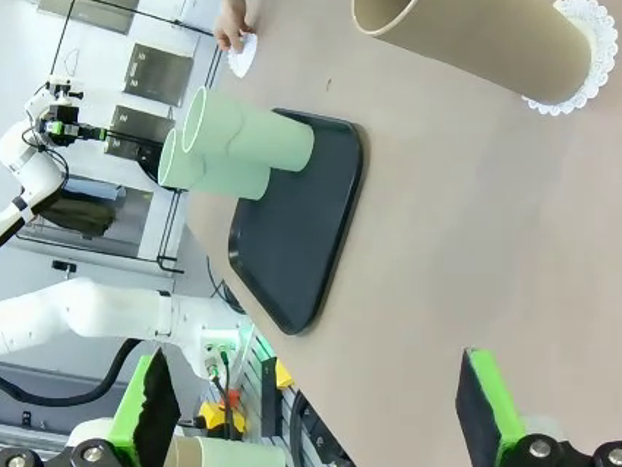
Need depth of the surface at (x=123, y=128) from the camera. Give it in meters.
Answer:
4.12
In this image, is the surface at (x=155, y=292) over 3m away from the camera? Return a boolean.
Answer:
False
Hey, which is nearer the camera, the surface at (x=283, y=451) or the surface at (x=438, y=47)?
Answer:
surface at (x=438, y=47)
Tell me the distance from the camera to the surface at (x=133, y=363). Give it in meters.
Answer:
4.49
